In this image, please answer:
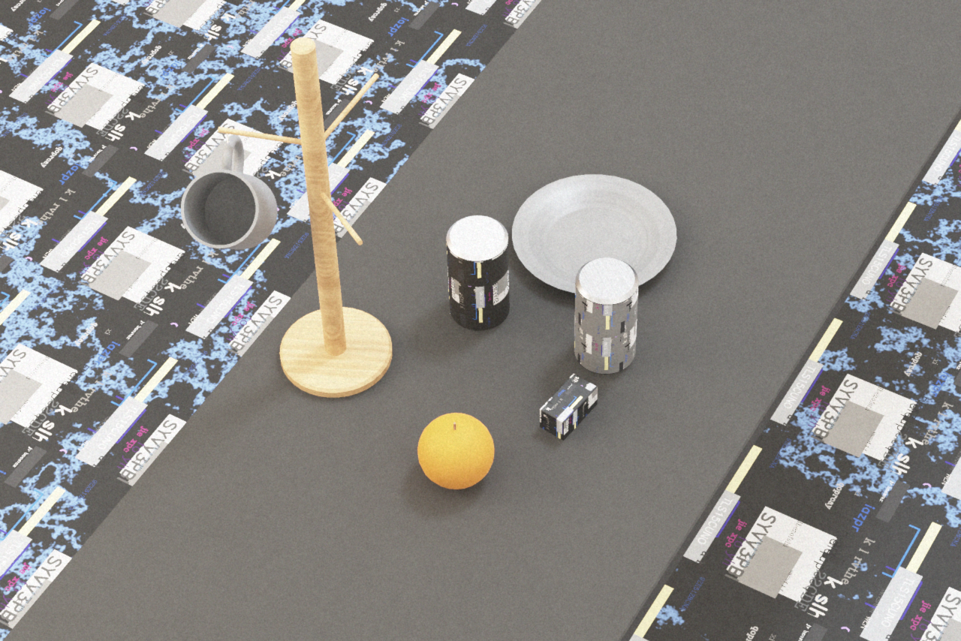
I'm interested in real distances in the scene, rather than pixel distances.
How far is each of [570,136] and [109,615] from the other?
2.685 feet

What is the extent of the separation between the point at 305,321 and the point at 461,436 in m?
0.276

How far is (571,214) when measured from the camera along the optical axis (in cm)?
262.4

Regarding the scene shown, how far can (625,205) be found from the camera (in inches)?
103.32

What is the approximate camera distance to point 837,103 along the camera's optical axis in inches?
107.82

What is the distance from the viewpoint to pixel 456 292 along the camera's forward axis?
2478mm

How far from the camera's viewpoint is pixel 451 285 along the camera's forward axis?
248.2 cm

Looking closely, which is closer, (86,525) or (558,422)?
(558,422)

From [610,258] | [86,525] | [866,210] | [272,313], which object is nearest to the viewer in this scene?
[610,258]

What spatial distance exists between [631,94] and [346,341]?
0.512 m

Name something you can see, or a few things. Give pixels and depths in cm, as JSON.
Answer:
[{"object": "plate", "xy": [592, 228], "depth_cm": 260.9}, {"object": "mug", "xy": [229, 204], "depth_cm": 234.1}]

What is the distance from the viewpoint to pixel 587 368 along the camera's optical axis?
2.471 m

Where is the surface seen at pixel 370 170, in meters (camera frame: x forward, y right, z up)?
(3.617, -0.173, 0.236)

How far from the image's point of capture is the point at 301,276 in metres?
3.474

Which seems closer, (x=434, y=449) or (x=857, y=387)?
(x=434, y=449)

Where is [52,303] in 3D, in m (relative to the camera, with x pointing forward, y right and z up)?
(3.450, -0.643, 0.025)

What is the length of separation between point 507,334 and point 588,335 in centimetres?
11.9

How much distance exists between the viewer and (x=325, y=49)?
3803 millimetres
